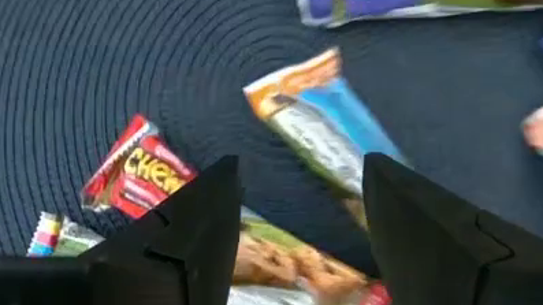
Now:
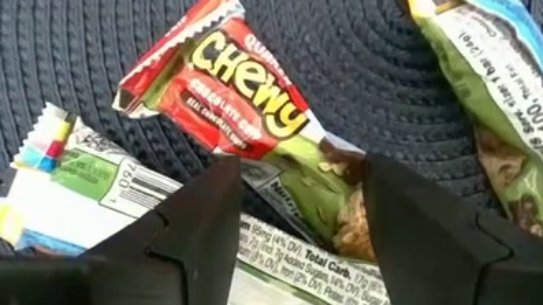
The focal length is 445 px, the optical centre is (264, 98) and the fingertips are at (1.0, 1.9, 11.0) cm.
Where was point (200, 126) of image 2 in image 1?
[135, 209]
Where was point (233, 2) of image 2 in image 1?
[147, 131]
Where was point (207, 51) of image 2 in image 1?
[132, 161]
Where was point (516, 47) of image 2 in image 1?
[327, 125]
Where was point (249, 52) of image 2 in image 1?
[159, 157]
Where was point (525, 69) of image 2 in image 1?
[335, 138]
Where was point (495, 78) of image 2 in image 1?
[316, 149]
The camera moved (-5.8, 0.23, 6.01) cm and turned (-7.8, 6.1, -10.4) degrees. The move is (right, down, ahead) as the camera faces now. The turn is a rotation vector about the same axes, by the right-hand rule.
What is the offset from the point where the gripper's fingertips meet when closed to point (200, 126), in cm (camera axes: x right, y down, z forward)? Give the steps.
Match in image 1: (135, 209)
Lens distortion: small
With the camera's turn undone = (135, 209) rotated by (7.8, -6.1, 10.4) degrees = (72, 120)
Shift in x = 72 - 200 = -128 px
Pixels from centre = 72 - 264 = -192 px
Depth = (focal length × move right - pixels from centre × move ahead) / shift = (445 × (-5.8) - (-192) × 6.01) / (-128) = (-2581 - (-1153.92)) / (-128) = -1427.08 / (-128) = 11.1 cm
Right of the camera = (x - centre x) × depth / focal length = (200 - 264) × 11.1 / 445 = -1.6 cm
Down from the camera = (y - centre y) × depth / focal length = (126 - 98) × 11.1 / 445 = 0.7 cm
Offset = (right, down, depth) - fingertips = (-1.6, 0.7, 11.1) - (1.0, 1.9, 11.0) = (-2.6, -1.2, 0.1) cm
Between the fingers? maybe
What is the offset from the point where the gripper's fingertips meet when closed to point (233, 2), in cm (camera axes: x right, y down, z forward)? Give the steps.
Match in image 1: (147, 131)
Lens distortion: small
With the camera's turn undone = (147, 131) rotated by (7.8, -6.1, 10.4) degrees = (96, 44)
Shift in x = 96 - 233 = -137 px
Pixels from centre = 96 - 264 = -168 px
Depth = (focal length × move right - pixels from centre × move ahead) / shift = (445 × (-5.8) - (-168) × 6.01) / (-137) = (-2581 - (-1009.68)) / (-137) = -1571.32 / (-137) = 11.5 cm
Right of the camera = (x - centre x) × depth / focal length = (233 - 264) × 11.5 / 445 = -0.8 cm
Down from the camera = (y - centre y) × depth / focal length = (2 - 98) × 11.5 / 445 = -2.5 cm
Offset = (right, down, depth) - fingertips = (-0.8, -2.5, 11.5) - (1.0, 1.9, 11.0) = (-1.8, -4.4, 0.5) cm
Between the fingers? no
